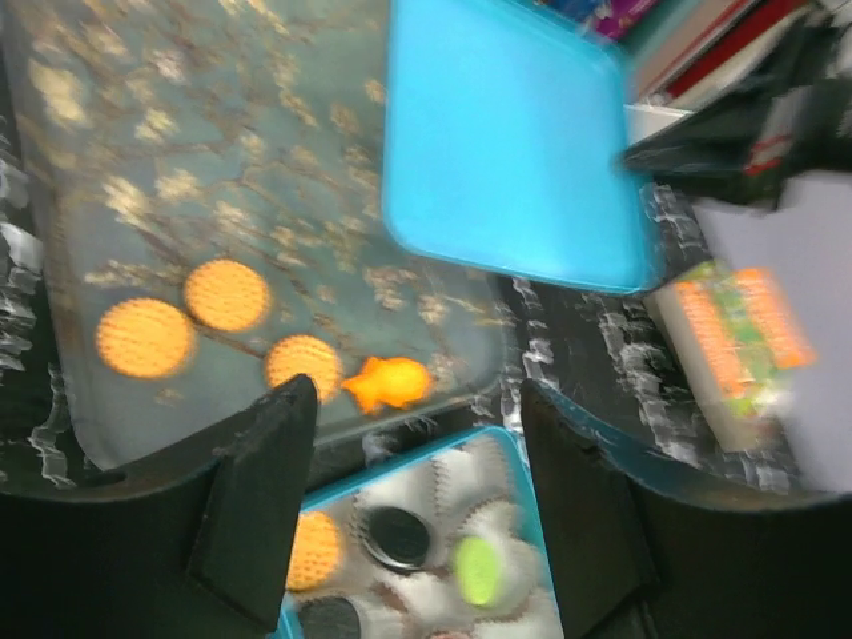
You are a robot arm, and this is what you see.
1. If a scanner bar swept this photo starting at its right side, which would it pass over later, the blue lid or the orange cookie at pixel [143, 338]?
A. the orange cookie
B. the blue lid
A. the orange cookie
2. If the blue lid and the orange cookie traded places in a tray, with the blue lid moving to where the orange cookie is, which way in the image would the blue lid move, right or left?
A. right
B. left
B. left
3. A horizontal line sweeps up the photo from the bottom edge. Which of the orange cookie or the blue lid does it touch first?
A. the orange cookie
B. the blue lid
A. the orange cookie
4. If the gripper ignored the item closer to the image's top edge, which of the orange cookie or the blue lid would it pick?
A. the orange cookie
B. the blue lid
A. the orange cookie
